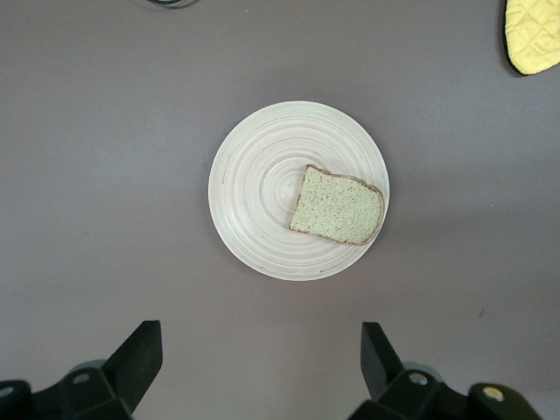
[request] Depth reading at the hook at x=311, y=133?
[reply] I'd need a view that shows the hook, and this one doesn't.
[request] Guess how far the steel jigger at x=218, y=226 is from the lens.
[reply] I don't see any steel jigger in this image.
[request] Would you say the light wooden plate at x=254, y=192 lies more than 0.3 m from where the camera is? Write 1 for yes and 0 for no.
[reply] 1
